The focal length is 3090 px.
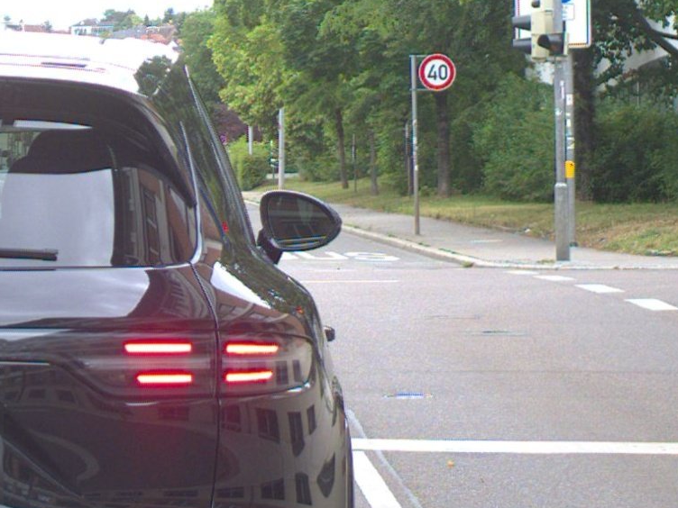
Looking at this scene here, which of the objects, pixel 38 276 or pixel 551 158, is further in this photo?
pixel 551 158

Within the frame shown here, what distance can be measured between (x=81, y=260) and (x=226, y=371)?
363 mm

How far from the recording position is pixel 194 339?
5.44 meters

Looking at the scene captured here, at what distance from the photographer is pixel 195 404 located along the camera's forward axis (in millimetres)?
5440

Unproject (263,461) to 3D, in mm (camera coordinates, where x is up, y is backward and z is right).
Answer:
(-361, -5411, -131)

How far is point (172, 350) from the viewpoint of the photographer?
5383 mm

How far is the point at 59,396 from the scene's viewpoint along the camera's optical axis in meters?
5.38

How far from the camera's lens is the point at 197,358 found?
18.0 ft

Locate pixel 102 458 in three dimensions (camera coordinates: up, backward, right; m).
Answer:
(-0.35, -5.37, -0.41)

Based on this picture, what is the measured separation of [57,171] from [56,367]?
36 centimetres

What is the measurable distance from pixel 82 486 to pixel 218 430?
256mm

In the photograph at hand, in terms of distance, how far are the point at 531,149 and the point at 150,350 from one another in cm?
6672

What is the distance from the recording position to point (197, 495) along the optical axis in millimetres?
5508

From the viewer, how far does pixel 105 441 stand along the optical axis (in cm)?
534

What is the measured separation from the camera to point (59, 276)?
5390 millimetres

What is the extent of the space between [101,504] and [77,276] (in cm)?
40

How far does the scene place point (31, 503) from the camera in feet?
17.5

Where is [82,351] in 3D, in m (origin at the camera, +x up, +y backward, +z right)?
(-0.17, -5.34, -0.44)

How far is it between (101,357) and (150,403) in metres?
0.14
